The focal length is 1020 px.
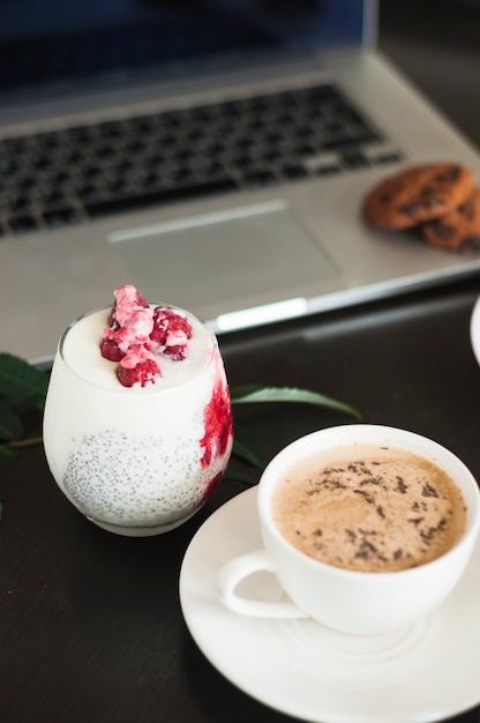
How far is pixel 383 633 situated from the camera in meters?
0.54

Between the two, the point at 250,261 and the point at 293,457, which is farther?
the point at 250,261

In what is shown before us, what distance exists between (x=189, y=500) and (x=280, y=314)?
259 millimetres

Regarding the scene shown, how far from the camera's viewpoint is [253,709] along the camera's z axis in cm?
53

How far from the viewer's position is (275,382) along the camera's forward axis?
0.78 metres

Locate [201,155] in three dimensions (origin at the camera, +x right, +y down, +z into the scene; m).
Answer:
(-0.04, -0.21, 1.01)

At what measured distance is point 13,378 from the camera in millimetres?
697

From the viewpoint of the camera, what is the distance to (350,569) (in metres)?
0.51

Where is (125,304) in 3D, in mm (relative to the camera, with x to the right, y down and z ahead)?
(-66, -33, 582)

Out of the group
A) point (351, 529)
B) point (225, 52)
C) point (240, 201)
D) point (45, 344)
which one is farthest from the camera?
point (225, 52)

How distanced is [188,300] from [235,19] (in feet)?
1.43

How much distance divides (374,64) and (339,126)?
0.50ft

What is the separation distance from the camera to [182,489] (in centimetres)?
59

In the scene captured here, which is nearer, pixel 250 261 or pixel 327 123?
pixel 250 261

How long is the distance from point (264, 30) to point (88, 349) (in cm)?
67

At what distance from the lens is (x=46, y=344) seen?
776mm

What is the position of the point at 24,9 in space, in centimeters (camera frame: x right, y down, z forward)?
(-22, -36, 104)

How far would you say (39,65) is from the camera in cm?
108

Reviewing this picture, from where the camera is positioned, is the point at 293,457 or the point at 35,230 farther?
the point at 35,230

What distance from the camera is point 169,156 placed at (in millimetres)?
1011

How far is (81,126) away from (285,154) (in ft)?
0.72

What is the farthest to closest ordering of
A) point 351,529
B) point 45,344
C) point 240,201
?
1. point 240,201
2. point 45,344
3. point 351,529

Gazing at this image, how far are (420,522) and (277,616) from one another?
9 cm
